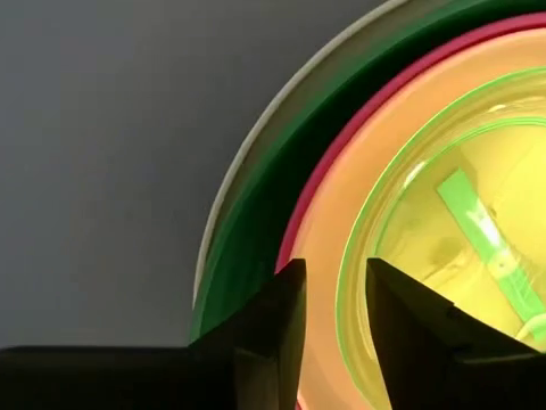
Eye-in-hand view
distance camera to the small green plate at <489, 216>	14.4 centimetres
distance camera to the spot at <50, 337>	15.5 centimetres
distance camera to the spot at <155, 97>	13.4 centimetres
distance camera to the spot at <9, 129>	13.0 centimetres
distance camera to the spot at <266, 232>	12.4 centimetres
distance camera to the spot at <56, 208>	14.0 centimetres
